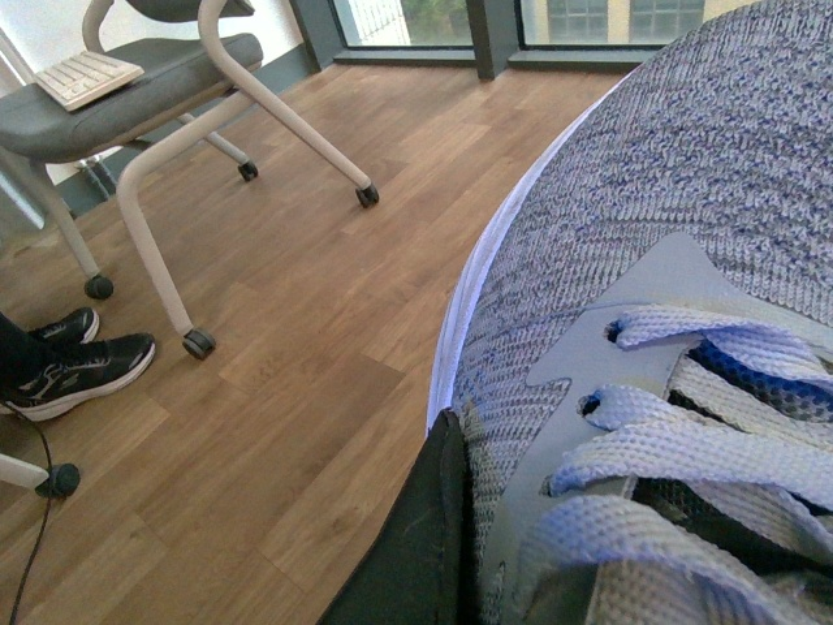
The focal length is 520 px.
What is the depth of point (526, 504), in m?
0.071
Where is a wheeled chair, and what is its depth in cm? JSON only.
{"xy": [194, 93], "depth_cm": 86.8}
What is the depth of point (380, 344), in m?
0.920
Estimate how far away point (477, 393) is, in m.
0.093
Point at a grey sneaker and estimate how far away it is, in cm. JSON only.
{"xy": [676, 233], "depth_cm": 9.0}
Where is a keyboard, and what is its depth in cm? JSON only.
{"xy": [90, 78], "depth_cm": 85.3}
